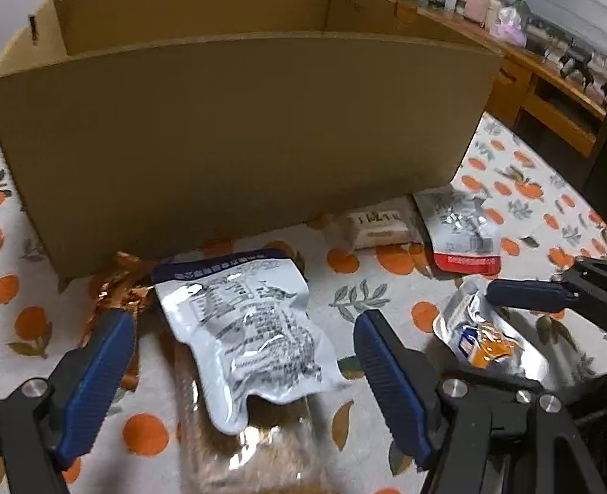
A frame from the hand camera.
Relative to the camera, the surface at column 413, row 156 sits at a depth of 9.2 inches.
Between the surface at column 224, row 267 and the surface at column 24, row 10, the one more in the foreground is the surface at column 224, row 267.
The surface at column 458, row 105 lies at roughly 8.5 inches from the camera.
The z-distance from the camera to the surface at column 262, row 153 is 6.7 inches.
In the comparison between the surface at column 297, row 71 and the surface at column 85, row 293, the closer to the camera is the surface at column 297, row 71.
